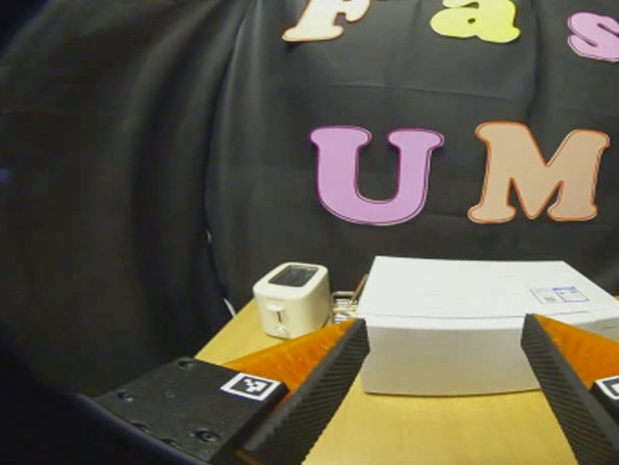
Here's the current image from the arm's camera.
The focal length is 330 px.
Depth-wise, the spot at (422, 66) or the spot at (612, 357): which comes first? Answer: the spot at (612, 357)
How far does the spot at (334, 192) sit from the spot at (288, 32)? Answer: 464 mm
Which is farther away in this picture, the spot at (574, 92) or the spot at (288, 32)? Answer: the spot at (288, 32)
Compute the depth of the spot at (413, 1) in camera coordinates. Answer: 560 mm
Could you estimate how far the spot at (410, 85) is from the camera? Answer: 607 mm
